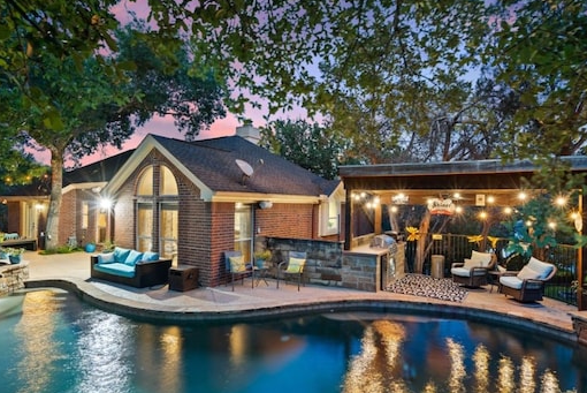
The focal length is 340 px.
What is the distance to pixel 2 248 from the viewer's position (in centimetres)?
1566

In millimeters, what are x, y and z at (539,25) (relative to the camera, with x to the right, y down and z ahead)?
(1900, -1318, 2744)

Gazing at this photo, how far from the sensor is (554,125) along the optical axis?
2.78 metres

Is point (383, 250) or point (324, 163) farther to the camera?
point (324, 163)

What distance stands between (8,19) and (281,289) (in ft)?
31.9

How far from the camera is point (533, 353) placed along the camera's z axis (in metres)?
7.30

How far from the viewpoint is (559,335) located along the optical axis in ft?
26.5

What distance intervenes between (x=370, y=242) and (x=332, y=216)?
3456mm

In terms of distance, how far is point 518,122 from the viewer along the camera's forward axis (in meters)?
2.74

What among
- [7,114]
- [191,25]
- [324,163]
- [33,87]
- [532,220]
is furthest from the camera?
[324,163]

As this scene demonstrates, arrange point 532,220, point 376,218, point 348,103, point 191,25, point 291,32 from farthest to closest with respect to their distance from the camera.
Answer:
point 376,218 > point 348,103 > point 291,32 > point 191,25 > point 532,220

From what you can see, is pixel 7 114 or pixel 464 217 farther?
pixel 464 217

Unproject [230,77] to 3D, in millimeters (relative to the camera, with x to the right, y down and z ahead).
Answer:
(-829, -1554, 4528)

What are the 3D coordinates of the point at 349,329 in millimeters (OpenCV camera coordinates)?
(1357, 3245, 8442)

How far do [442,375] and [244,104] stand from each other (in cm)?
579

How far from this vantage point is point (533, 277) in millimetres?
10055

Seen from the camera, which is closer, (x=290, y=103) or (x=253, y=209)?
(x=290, y=103)

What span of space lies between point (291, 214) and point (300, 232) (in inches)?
44.5

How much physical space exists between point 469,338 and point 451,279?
18.0 feet

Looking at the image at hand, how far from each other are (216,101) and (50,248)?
12.4 m

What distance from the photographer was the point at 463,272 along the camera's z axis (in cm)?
1161

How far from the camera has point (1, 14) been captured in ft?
9.79

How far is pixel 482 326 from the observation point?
8755 millimetres
